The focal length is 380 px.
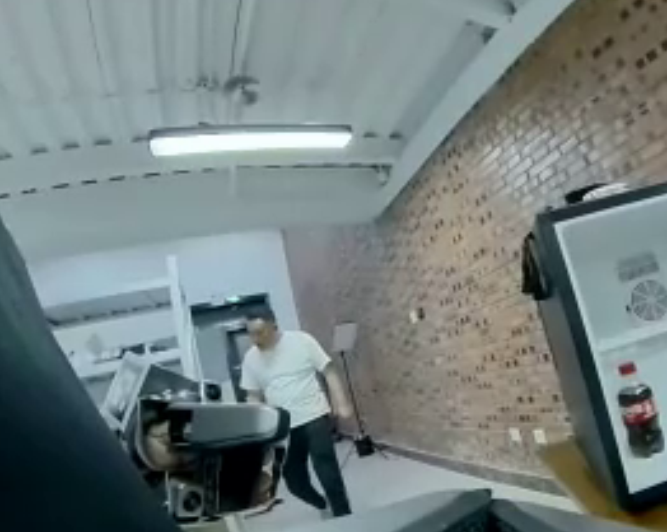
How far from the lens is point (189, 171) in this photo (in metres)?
3.458

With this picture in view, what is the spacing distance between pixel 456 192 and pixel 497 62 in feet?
2.957

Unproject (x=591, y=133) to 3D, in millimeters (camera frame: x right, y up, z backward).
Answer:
(1108, 645, -1430)

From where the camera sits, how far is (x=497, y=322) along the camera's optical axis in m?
2.289

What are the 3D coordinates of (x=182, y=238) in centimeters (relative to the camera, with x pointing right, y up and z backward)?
(-131.8, 24.4, -356.1)

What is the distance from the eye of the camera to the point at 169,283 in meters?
2.577

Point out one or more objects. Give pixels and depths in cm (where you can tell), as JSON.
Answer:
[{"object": "person", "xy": [291, 395]}, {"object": "dark cola bottle", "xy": [640, 411], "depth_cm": 44.9}]

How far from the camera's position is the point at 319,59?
7.954 feet

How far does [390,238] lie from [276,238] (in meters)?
2.706

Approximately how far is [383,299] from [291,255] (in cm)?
235.3

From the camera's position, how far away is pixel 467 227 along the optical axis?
249.5 centimetres

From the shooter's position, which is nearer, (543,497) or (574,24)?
(574,24)

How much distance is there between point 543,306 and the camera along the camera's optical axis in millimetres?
681

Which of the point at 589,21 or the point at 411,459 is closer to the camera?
the point at 589,21

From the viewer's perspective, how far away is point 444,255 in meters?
2.824

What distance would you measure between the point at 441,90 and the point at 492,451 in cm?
282.2

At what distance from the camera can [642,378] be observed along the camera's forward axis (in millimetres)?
557
